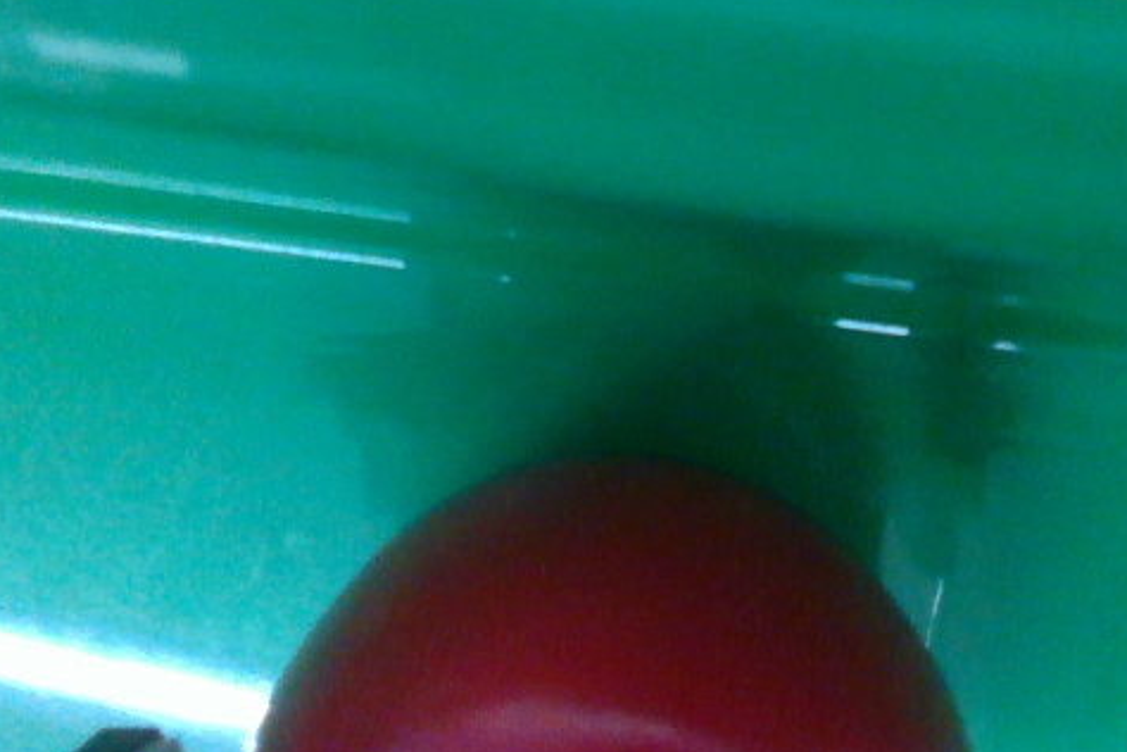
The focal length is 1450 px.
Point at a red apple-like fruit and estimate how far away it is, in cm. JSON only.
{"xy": [614, 619], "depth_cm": 13.4}
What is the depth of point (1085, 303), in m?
0.189
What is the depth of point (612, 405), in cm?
19.1
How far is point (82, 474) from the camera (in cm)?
19.2
